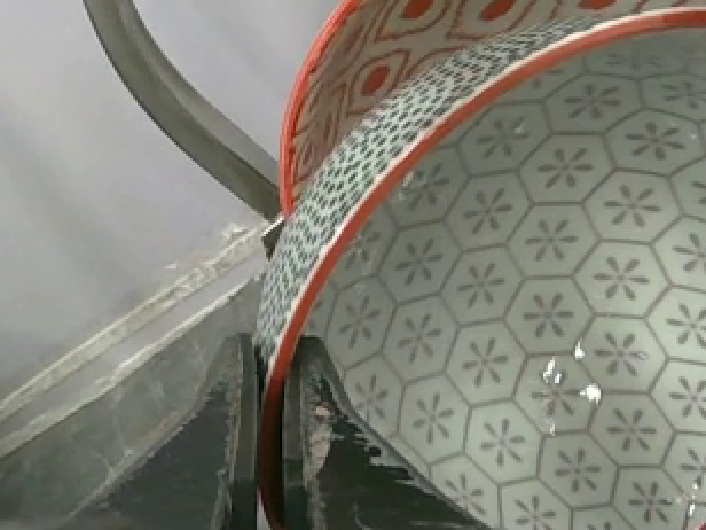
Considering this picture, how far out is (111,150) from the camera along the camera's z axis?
31.6cm

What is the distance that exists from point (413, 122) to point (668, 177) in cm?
7.7

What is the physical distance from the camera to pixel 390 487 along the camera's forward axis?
8.6 centimetres

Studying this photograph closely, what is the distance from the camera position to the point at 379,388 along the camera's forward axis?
0.174 meters

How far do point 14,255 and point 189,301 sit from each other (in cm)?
7.4

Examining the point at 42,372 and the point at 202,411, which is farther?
the point at 42,372

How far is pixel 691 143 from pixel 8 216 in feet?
0.815

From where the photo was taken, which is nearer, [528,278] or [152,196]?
[528,278]

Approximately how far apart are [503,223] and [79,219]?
0.206 metres

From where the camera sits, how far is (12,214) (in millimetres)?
328

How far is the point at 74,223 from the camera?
1.109ft

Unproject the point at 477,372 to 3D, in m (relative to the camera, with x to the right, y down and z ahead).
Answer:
(0.025, 0.022, 0.187)

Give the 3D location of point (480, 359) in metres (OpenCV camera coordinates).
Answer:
(0.026, 0.019, 0.187)

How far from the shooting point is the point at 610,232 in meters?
0.188

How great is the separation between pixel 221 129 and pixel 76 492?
0.208 m

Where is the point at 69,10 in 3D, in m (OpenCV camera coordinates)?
(-0.089, -0.080, 0.273)

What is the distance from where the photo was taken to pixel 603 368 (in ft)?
0.634

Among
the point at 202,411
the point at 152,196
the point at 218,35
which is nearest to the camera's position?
the point at 202,411

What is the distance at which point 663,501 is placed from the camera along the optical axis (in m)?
0.187

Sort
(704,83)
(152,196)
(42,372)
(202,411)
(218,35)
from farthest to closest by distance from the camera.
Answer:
(42,372) → (152,196) → (218,35) → (704,83) → (202,411)

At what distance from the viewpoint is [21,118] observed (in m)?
0.298

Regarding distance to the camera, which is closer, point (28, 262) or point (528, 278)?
point (528, 278)

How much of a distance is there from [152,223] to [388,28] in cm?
19.0
